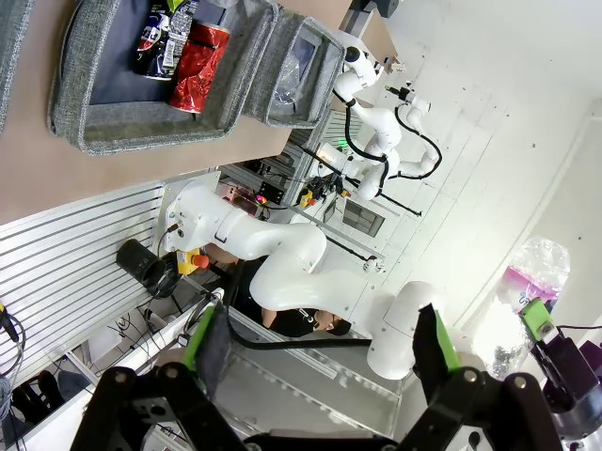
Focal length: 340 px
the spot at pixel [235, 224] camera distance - 0.828 m.
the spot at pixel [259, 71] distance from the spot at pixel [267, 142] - 0.297 m.
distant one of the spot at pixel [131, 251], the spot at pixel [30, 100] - The spot at pixel [131, 251].
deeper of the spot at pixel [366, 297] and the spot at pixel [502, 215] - The spot at pixel [502, 215].
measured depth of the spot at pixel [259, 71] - 0.561 m.
